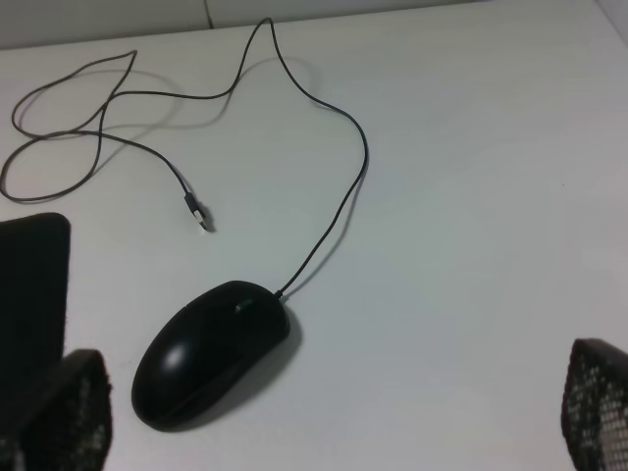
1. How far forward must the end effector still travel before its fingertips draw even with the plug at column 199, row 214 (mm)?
Around 346 mm forward.
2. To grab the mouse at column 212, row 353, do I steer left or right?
Left, I think.
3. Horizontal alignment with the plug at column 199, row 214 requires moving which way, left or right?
The plug at column 199, row 214? left.
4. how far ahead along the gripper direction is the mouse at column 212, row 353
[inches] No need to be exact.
Roughly 8 in.
